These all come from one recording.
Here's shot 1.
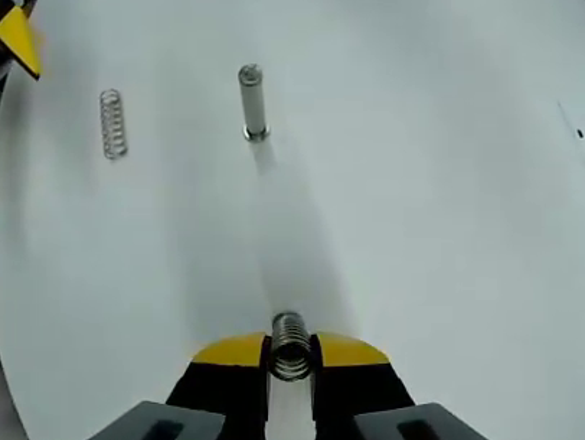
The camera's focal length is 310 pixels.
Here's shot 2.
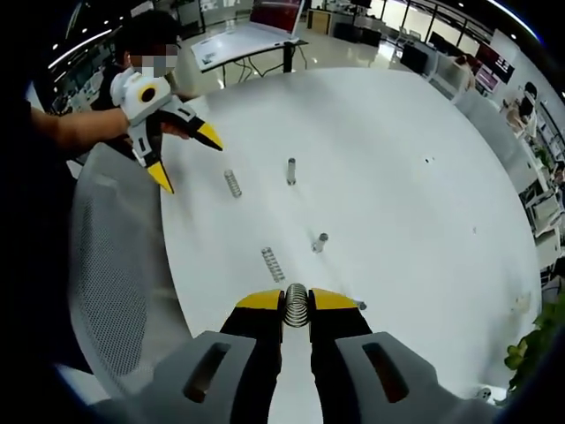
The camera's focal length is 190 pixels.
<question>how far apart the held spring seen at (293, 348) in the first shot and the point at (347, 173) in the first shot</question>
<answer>approximately 10.8 centimeters</answer>
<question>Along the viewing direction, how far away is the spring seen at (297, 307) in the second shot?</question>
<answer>approximately 10.3 centimeters</answer>
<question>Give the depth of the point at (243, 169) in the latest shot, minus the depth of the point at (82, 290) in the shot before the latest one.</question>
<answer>17.9 centimeters</answer>
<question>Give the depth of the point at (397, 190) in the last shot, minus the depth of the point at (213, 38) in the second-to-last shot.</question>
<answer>11.7 centimeters</answer>
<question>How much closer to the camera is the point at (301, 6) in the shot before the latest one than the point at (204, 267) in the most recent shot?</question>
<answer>4.1 centimeters</answer>
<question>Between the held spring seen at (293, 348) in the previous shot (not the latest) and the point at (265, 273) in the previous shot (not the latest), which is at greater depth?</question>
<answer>the point at (265, 273) in the previous shot (not the latest)</answer>
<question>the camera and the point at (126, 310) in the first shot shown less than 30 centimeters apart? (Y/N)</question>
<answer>Y</answer>
